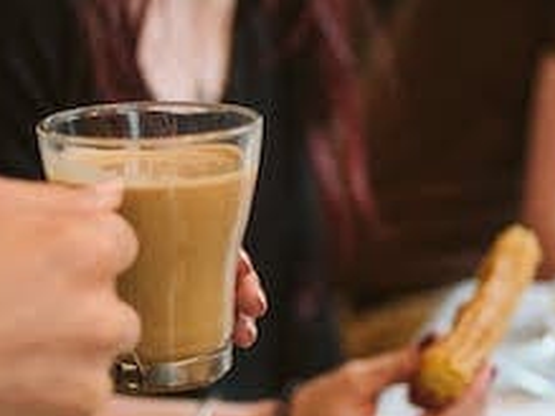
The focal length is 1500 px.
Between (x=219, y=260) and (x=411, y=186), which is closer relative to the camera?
(x=219, y=260)

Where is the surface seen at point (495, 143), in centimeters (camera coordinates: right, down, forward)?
(32, -9, 219)

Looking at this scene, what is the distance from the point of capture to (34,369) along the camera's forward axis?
0.69 metres

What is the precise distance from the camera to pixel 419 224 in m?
2.26

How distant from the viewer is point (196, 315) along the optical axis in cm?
87

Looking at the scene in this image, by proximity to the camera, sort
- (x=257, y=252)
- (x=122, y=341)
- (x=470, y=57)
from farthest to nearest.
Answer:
(x=470, y=57) > (x=257, y=252) > (x=122, y=341)

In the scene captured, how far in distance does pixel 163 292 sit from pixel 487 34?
4.55 feet

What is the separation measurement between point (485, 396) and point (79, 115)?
0.50 meters

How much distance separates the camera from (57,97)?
1.37 m

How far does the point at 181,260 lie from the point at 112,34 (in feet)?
2.02

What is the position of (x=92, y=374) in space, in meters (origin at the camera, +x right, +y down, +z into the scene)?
(-0.09, 0.08, 0.72)

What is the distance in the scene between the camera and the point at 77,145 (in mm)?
832

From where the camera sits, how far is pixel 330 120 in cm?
179

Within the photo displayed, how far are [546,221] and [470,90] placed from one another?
0.36 meters

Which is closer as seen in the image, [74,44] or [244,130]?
[244,130]

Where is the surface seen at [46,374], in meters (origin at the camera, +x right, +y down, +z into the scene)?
(-0.11, 0.08, 0.69)

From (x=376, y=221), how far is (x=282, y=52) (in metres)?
0.49

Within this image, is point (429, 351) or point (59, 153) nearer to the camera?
point (59, 153)

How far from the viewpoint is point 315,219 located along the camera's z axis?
1.79 meters

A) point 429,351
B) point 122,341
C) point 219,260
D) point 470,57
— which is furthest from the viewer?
point 470,57

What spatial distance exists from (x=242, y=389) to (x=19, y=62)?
476 mm

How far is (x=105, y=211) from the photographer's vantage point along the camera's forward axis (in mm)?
733

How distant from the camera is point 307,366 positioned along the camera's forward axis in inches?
69.3
